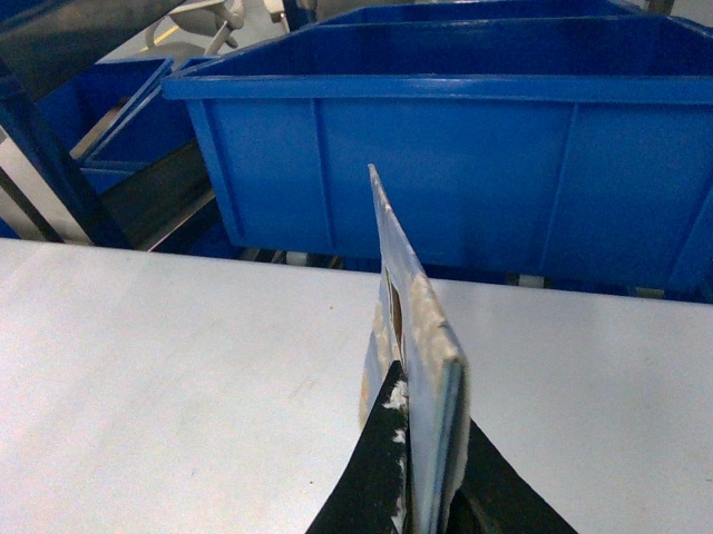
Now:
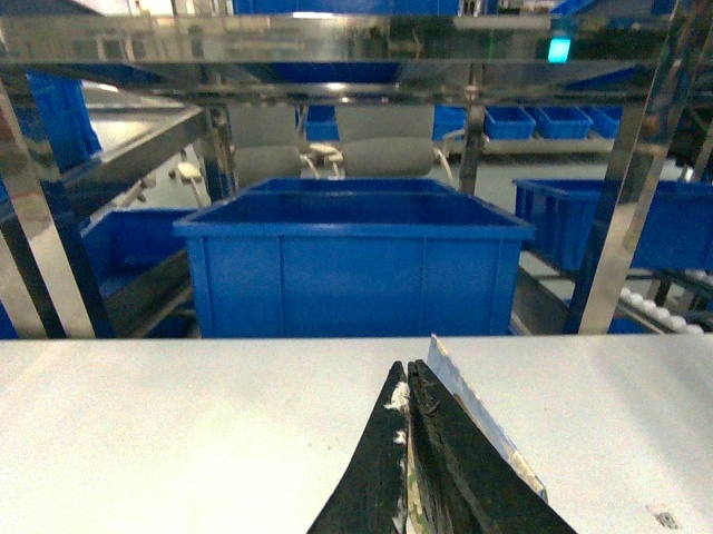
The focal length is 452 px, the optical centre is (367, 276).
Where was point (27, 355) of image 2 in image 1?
[6, 263]
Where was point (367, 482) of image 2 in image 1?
on the gripper
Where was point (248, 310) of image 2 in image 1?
[283, 213]
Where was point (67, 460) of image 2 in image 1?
out of view
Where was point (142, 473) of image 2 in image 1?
[65, 485]
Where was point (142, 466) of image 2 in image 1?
[69, 472]
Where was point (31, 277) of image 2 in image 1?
out of view
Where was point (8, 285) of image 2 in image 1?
out of view
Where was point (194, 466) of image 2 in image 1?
[135, 488]
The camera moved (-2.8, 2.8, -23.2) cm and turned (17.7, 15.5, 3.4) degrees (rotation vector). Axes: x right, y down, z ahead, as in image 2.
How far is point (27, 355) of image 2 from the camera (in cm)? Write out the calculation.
Same point in image 1: (6, 263)
Lens distortion: small
Corrected for the turn = (6, 263) rotated by (-17.7, -15.5, -3.4) degrees = (-287, 464)
Parallax in x = -287 − 27 = -314 px
Pixels from centre = -287 − 367 = -654 px
Depth = (focal length × move right − pixels from centre × move ahead) ÷ parallax = (452 × (-2.8) − (-654) × (-23.2)) ÷ (-314) = (-1265.6 − 15172.8) ÷ (-314) = -16438.4 ÷ (-314) = 52.4 cm
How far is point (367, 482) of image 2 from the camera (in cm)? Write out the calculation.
Same point in image 1: it moves with the camera, so can't triangulate
Estimated depth ≈ 6.5 cm
